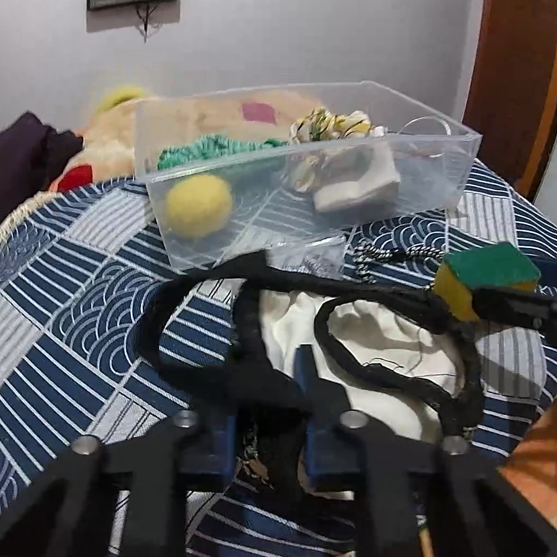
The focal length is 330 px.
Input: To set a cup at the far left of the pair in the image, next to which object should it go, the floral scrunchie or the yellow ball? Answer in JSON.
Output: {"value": "the yellow ball"}
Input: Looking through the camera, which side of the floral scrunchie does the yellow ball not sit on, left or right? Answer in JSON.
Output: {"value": "right"}
